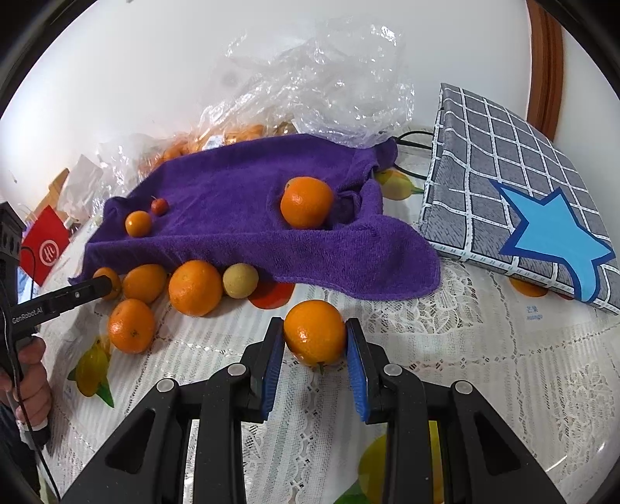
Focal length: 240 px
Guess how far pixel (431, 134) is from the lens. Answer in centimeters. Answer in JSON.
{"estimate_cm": 29.5}
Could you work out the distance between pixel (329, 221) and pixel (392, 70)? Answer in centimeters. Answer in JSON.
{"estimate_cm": 19.8}
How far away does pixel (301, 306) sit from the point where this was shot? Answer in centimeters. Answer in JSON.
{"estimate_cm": 11.5}
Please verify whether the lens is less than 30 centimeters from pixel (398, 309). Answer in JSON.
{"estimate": true}
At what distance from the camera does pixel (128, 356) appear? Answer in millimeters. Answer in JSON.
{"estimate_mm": 134}
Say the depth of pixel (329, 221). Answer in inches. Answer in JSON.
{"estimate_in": 7.4}
